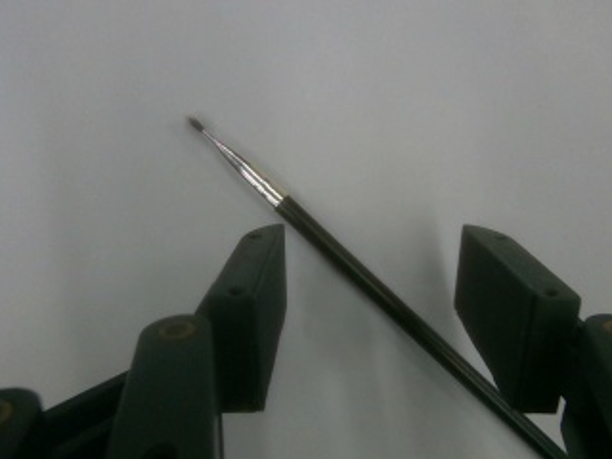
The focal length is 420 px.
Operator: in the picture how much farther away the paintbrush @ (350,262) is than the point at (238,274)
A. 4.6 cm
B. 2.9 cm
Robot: A. 4.6 cm
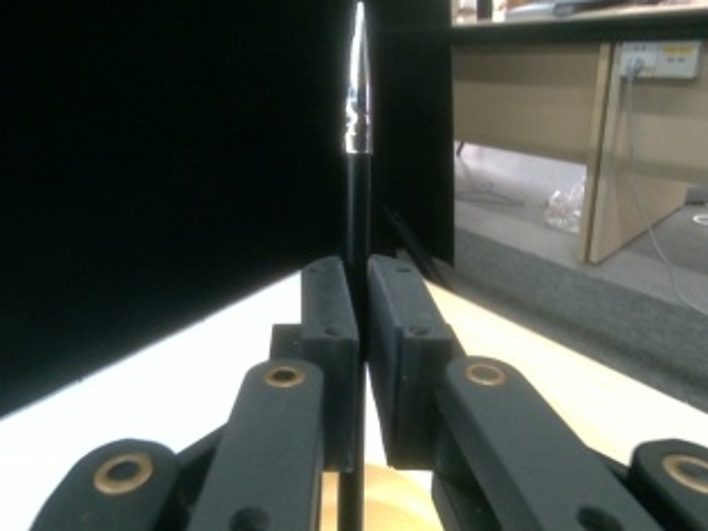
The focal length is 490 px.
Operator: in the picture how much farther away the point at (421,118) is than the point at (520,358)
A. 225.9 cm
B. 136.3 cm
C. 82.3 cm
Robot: C. 82.3 cm
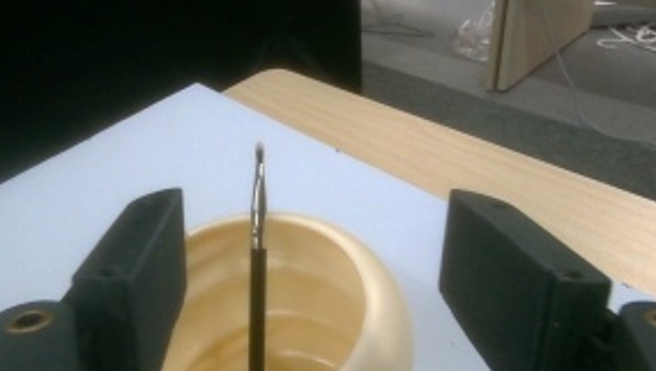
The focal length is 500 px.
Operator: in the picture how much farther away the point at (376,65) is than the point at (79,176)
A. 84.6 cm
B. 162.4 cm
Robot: B. 162.4 cm
